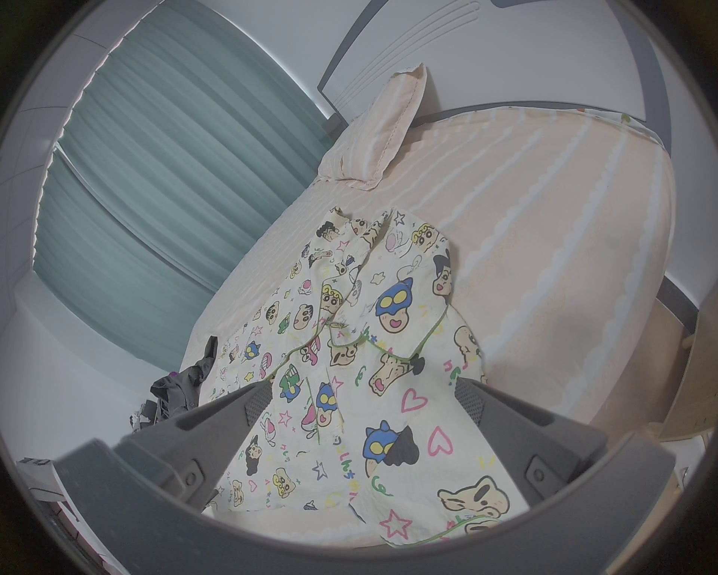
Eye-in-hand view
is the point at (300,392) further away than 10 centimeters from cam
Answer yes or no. yes
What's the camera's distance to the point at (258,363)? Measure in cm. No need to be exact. about 34 centimeters
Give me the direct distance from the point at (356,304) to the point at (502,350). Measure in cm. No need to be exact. about 18 centimeters
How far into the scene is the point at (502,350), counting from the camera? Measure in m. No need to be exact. about 0.13 meters
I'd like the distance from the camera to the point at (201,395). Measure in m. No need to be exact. about 0.48 meters
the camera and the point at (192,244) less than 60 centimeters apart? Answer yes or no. no
